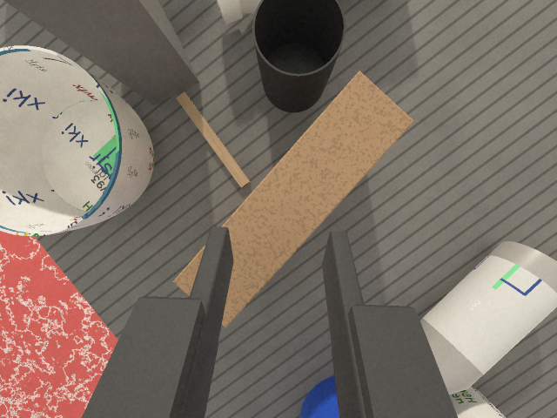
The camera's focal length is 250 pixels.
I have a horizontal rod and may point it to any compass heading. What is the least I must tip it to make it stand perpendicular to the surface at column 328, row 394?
1°
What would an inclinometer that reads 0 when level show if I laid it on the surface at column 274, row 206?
0°
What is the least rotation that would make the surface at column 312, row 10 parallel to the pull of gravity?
0°
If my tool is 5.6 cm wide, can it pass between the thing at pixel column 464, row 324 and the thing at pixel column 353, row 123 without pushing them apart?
yes
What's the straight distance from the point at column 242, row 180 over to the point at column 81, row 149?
13.1 cm
